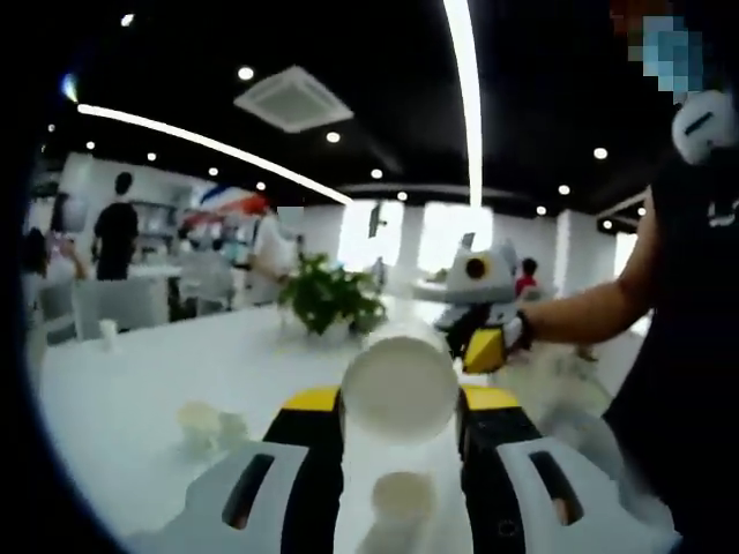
nearer the camera, the surface at (559, 195) or the surface at (193, 285) = The surface at (193, 285).
the surface at (224, 407) z-depth = 38 cm.
the surface at (338, 298) camera range = 79 cm.
the surface at (432, 135)-the surface at (204, 202) closer to camera = The surface at (432, 135).
the surface at (251, 97) range from camera = 150 cm.
